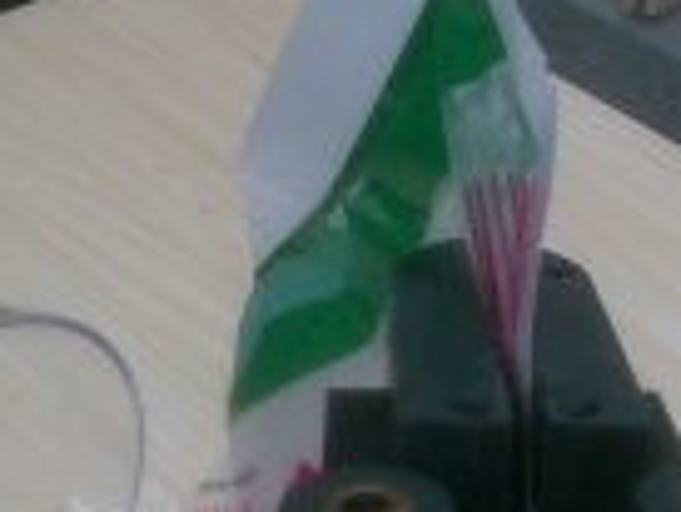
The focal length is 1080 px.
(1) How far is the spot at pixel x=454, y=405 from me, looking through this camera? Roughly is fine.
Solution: 0.08 meters.
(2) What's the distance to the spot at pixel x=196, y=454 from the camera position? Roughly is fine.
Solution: 0.37 meters.
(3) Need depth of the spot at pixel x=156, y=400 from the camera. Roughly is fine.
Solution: 0.39 meters.
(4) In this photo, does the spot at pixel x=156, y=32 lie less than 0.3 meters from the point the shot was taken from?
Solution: No.
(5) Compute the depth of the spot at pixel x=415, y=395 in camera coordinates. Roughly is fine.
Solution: 0.08 meters.
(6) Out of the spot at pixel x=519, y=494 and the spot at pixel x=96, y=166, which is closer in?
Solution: The spot at pixel x=519, y=494.
